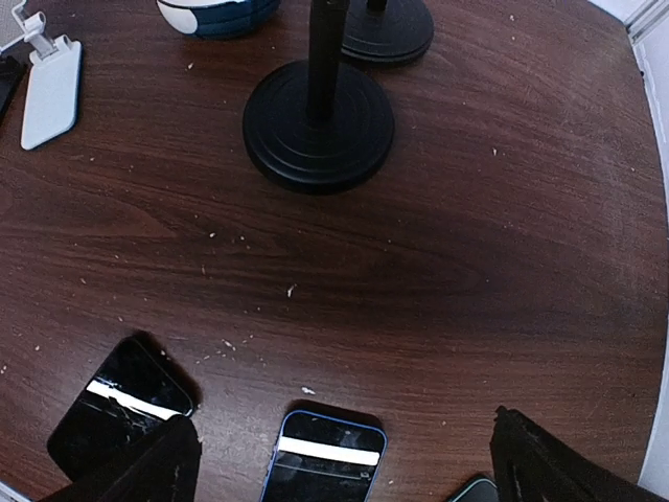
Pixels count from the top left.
- depth reading for the black folding stand at x=319, y=122: 236 millimetres
- fingertip approach offset of the black phone at x=326, y=459: 72 millimetres
- the black phone at x=326, y=459 offset left or right of the jaws: 11 millimetres left
- the white folding plastic phone stand at x=49, y=115 horizontal side vs hand: left
- left/right shift for the black folding stand at x=319, y=122: 17 millimetres left
